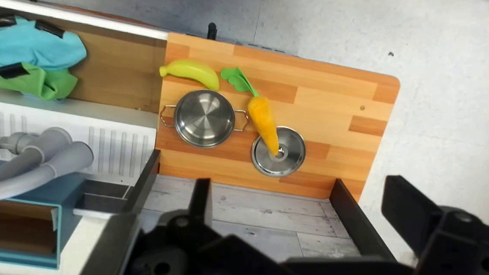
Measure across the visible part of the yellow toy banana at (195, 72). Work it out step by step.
True span ≈ 9.0 cm
Opposite edges: (165, 65), (219, 79)
Apparent span = √((219 − 165)² + (79 − 65)²) = 56 px
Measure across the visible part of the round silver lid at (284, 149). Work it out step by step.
True span ≈ 10.2 cm
Opposite edges: (254, 165), (303, 141)
Apparent span = √((303 − 254)² + (165 − 141)²) = 55 px
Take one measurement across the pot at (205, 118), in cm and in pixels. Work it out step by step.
True span ≈ 10.1 cm
Opposite edges: (187, 142), (220, 93)
Apparent span = √((220 − 187)² + (142 − 93)²) = 59 px
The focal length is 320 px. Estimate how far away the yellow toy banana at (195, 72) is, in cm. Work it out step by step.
Depth = focal length × true span / apparent span = 320 × 9.0 / 56 = 51.4 cm
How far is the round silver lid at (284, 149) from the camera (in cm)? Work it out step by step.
Depth = focal length × true span / apparent span = 320 × 10.2 / 55 = 59.3 cm
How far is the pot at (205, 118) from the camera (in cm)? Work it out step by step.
Depth = focal length × true span / apparent span = 320 × 10.1 / 59 = 54.8 cm
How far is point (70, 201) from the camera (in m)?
0.474
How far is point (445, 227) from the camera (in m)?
0.112
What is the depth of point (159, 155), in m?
0.573
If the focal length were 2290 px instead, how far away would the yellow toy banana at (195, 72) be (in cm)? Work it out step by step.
Depth = focal length × true span / apparent span = 2290 × 9.0 / 56 = 368.0 cm
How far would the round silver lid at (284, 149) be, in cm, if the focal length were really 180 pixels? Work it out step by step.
Depth = focal length × true span / apparent span = 180 × 10.2 / 55 = 33.4 cm
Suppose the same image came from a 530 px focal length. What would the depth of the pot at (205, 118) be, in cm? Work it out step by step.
Depth = focal length × true span / apparent span = 530 × 10.1 / 59 = 90.7 cm
